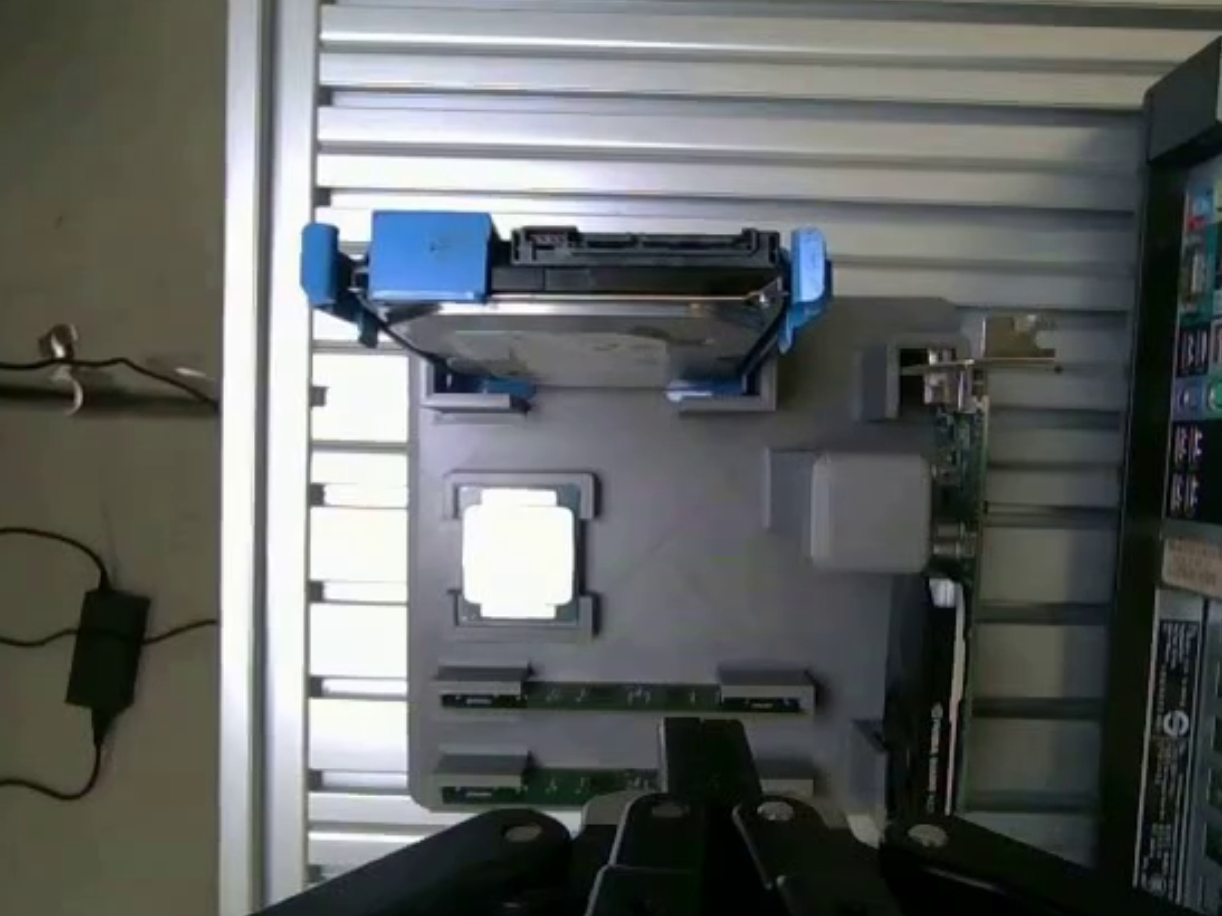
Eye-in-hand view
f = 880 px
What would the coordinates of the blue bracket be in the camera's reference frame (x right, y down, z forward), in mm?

(-45, -52, 194)

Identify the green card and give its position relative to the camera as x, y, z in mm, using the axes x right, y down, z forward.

(104, -8, 278)

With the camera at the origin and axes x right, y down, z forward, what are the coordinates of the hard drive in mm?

(-13, -41, 221)

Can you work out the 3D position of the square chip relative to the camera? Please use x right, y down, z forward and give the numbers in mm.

(-41, 25, 336)

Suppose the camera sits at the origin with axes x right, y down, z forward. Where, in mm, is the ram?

(-30, 116, 350)

